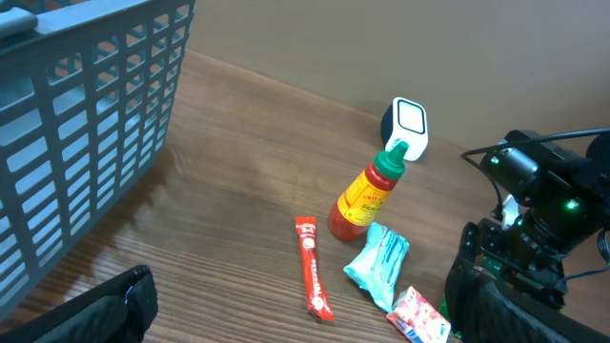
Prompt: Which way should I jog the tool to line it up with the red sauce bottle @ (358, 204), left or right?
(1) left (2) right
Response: (2)

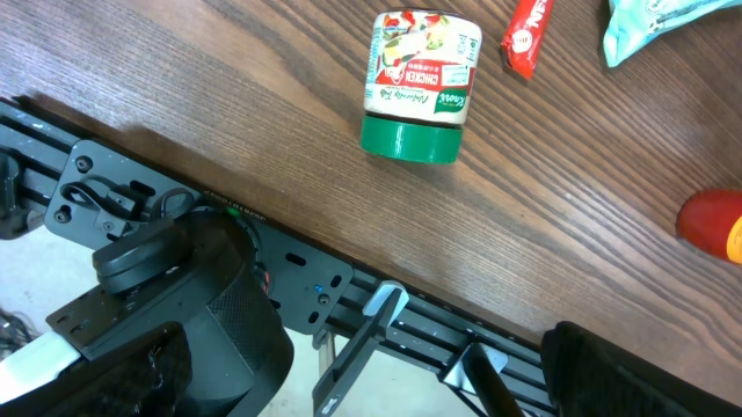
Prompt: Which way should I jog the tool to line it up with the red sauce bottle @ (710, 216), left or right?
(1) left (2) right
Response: (2)

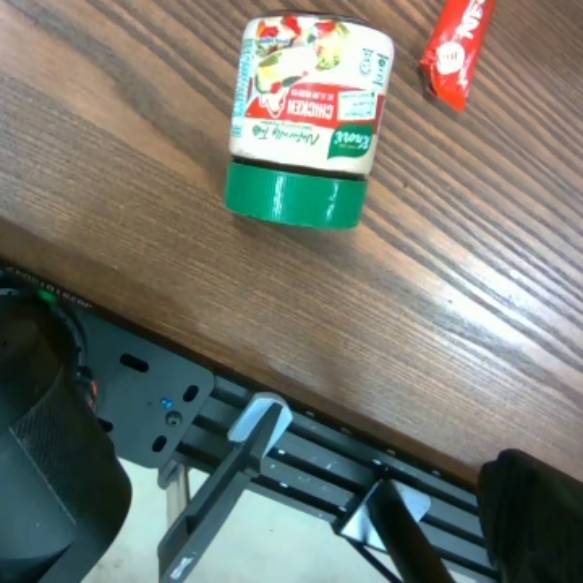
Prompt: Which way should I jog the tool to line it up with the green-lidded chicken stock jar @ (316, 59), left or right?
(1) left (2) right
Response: (2)

